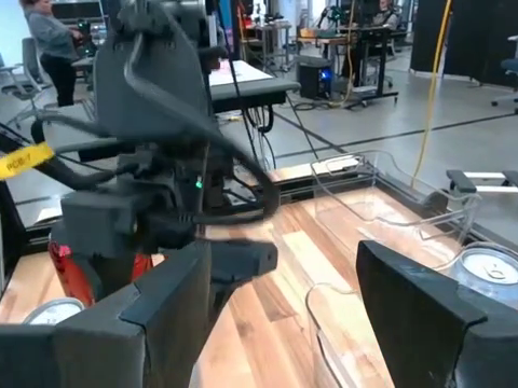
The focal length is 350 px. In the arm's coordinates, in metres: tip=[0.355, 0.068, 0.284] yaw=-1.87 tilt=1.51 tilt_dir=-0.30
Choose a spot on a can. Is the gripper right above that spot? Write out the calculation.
Can: at (487, 269)
Going straight down, the gripper lands: below the picture
Gap right in the picture ≈ 0.212 m
Gap up in the picture ≈ 0.193 m
Picture right, in the arm's axes = (cos(yaw), sin(yaw)) = (cos(-1.87), sin(-1.87)) = (-0.295, -0.956)
Picture up, in the arm's axes = (-sin(yaw), cos(yaw)) = (0.956, -0.295)
Move = gap right × picture right + gap up × picture up = 0.212 × (-0.295, -0.956) + 0.193 × (0.956, -0.295) = (0.122, -0.260) m
Goal = tip + move = (0.355, 0.068) + (0.122, -0.260) = (0.477, -0.192) m
Distance to move = √(0.122² + (-0.260)²) = 0.287 m
Lined up (within 0.02 m)? 0.287 ≥ 0.02, so no
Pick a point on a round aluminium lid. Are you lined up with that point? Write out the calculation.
Round aluminium lid: at (59, 308)
Going straight down, the gripper lands: below the picture
Gap right in the picture ≈ -0.206 m
Gap up in the picture ≈ 0.165 m
Picture right, in the arm's axes = (cos(yaw), sin(yaw)) = (cos(-1.87), sin(-1.87)) = (-0.295, -0.956)
Picture up, in the arm's axes = (-sin(yaw), cos(yaw)) = (0.956, -0.295)
Move = gap right × picture right + gap up × picture up = -0.206 × (-0.295, -0.956) + 0.165 × (0.956, -0.295) = (0.219, 0.148) m
Goal = tip + move = (0.355, 0.068) + (0.219, 0.148) = (0.574, 0.216) m
Distance to move = √(0.219² + 0.148²) = 0.264 m
Lined up (within 0.02 m)? 0.264 ≥ 0.02, so no
